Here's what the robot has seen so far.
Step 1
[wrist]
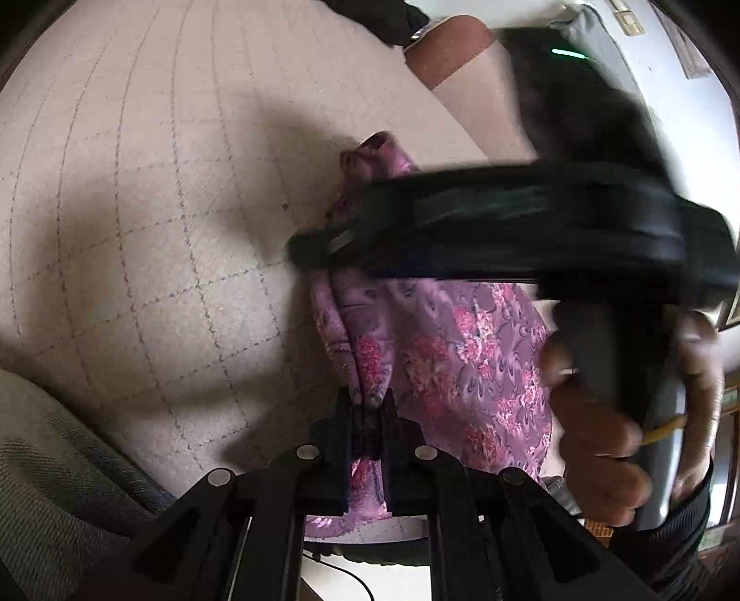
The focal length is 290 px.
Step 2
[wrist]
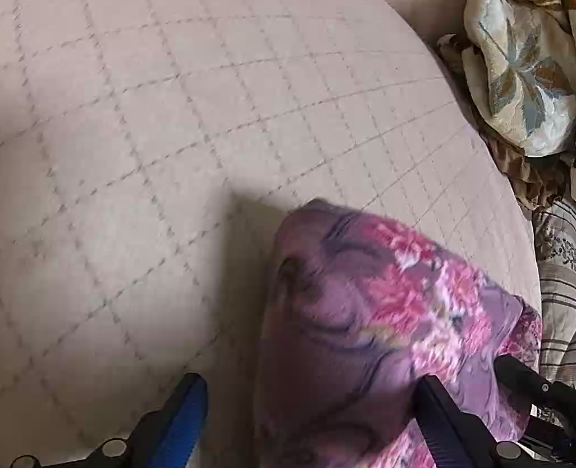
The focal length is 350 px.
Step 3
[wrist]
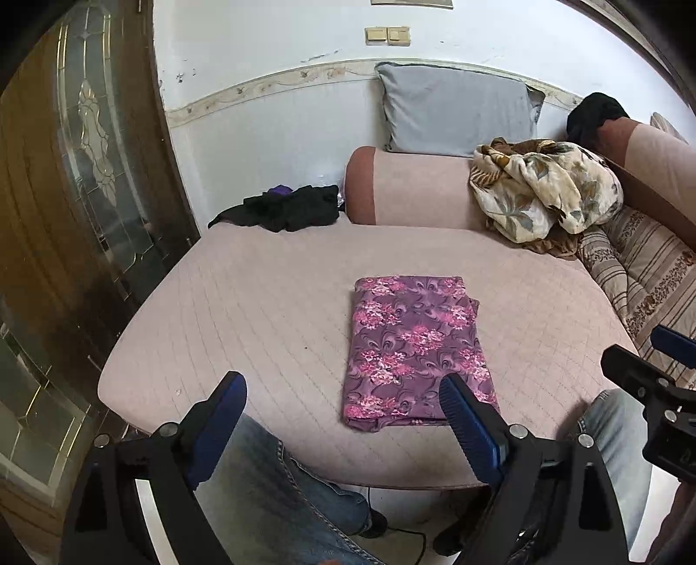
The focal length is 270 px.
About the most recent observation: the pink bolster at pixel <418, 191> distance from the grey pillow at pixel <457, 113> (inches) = 14.5
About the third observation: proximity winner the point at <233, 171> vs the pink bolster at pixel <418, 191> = pink bolster at pixel <418, 191>
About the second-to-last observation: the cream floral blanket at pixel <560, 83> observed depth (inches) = 12.8
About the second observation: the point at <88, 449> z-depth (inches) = 3.1
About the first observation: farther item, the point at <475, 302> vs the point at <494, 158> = point at <494, 158>
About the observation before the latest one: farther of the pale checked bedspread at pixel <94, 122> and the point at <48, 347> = pale checked bedspread at pixel <94, 122>
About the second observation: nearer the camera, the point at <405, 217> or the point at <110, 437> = point at <110, 437>
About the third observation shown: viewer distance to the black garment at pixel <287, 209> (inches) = 32.2
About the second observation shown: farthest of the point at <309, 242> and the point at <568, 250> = point at <568, 250>
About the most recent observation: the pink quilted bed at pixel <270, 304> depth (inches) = 22.4
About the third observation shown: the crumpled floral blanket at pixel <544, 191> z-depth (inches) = 21.9
